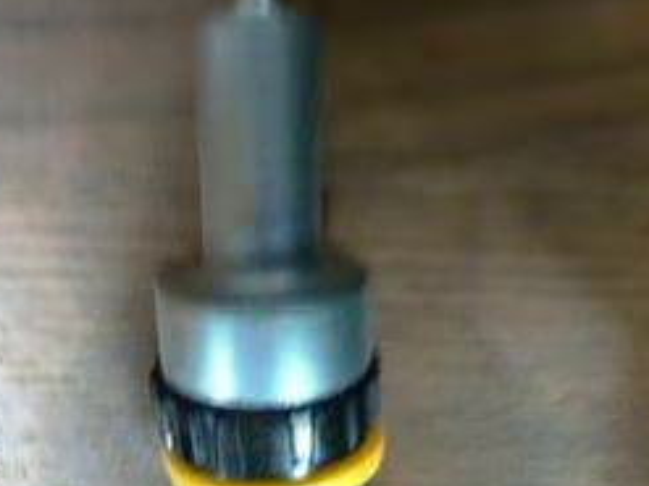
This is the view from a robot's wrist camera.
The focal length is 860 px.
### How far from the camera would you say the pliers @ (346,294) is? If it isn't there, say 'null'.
null

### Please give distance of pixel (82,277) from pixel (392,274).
3.7 cm

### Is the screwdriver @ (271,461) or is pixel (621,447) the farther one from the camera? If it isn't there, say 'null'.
Pixel (621,447)

